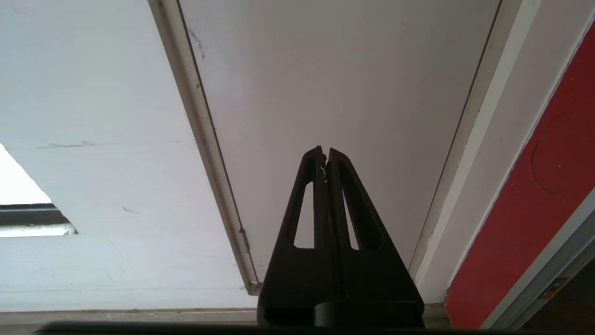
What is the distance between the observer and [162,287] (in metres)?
1.001

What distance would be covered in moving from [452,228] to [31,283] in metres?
1.323

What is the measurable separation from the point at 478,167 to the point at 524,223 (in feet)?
0.457

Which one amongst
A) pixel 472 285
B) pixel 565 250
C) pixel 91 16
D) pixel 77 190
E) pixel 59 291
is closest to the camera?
pixel 91 16

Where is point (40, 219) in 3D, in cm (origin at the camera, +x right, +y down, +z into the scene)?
(-72.2, 14.1, 83.2)

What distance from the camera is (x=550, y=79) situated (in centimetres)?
51.4

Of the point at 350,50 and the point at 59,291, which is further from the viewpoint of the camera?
the point at 59,291

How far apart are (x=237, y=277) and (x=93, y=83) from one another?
0.670 m

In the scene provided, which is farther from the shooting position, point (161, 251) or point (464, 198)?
point (161, 251)

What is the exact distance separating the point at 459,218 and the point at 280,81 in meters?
0.553

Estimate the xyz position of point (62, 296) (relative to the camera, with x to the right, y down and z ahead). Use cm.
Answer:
(-83.1, 44.6, 104.8)

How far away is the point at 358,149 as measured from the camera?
2.143 ft

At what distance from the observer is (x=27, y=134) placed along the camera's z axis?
595 mm

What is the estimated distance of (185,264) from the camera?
905 millimetres

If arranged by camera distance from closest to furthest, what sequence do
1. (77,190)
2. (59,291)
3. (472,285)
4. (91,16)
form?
(91,16) < (77,190) < (472,285) < (59,291)

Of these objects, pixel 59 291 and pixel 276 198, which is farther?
pixel 59 291

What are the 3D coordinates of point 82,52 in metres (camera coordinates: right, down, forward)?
(-0.353, -0.189, 0.488)

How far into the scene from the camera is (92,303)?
3.550 ft

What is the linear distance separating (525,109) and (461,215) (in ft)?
0.962

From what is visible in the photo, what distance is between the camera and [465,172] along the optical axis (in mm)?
664

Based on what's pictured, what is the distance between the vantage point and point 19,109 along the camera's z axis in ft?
1.829

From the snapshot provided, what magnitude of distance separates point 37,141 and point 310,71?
566 mm

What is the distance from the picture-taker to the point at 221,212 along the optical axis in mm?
753
